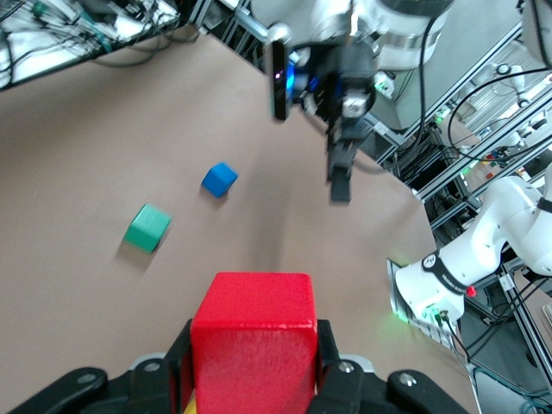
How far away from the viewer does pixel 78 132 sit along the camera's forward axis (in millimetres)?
646

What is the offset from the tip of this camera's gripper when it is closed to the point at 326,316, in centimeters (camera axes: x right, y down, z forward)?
(11.3, 16.4, 55.2)

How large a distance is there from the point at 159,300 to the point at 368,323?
19.32 inches

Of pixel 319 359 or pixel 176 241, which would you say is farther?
pixel 176 241

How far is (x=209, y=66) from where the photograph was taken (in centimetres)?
116.2

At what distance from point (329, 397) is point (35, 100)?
77.2 centimetres

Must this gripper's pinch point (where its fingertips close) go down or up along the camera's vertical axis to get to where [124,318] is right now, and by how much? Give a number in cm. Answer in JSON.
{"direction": "down", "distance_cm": 9.3}

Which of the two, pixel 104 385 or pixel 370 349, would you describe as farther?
pixel 370 349

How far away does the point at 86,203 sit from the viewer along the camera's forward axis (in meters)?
0.560

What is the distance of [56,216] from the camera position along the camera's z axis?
51.7cm

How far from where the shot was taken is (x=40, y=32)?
0.756 metres

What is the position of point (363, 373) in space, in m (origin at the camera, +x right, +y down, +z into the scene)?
(0.029, 0.056, 0.113)

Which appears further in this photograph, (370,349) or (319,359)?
(370,349)

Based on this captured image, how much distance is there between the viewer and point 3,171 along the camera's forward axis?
51.4 centimetres

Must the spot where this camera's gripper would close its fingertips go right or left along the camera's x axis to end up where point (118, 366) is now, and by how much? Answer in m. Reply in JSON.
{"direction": "left", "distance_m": 0.199}

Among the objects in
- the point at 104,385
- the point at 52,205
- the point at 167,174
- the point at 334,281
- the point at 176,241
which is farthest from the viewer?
the point at 334,281

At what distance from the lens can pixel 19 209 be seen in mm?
491

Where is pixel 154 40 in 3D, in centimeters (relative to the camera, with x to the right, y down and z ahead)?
(-39.5, -54.4, 105.7)

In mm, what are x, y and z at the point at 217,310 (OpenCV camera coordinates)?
(-26, 42, 142)

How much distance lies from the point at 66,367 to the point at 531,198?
90.8 centimetres

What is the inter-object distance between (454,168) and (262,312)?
5.142 feet

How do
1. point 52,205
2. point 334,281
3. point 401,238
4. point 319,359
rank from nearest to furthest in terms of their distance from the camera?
1. point 319,359
2. point 52,205
3. point 334,281
4. point 401,238

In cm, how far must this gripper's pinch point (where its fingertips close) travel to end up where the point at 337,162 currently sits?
29.7

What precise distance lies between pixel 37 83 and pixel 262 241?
56.0cm

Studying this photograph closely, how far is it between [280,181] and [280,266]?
302mm

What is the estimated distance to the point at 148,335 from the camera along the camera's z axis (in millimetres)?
480

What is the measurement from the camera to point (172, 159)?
0.749 metres
